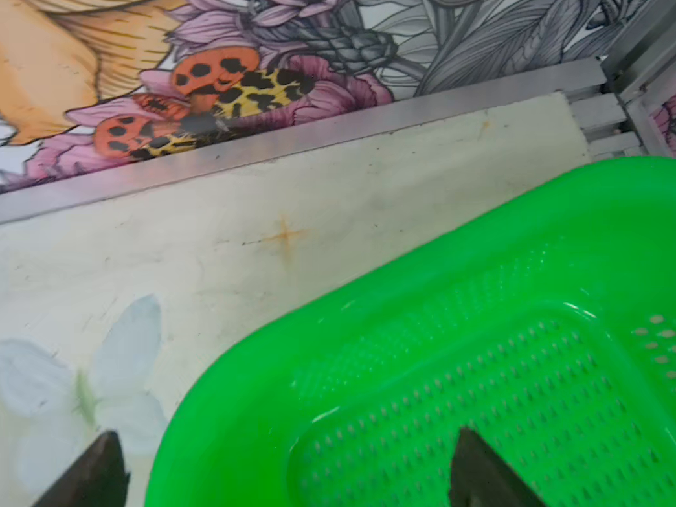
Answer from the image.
1. How far are the gripper fingertips from the bright green perforated plastic tray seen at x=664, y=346 in cm?
~22.3 cm
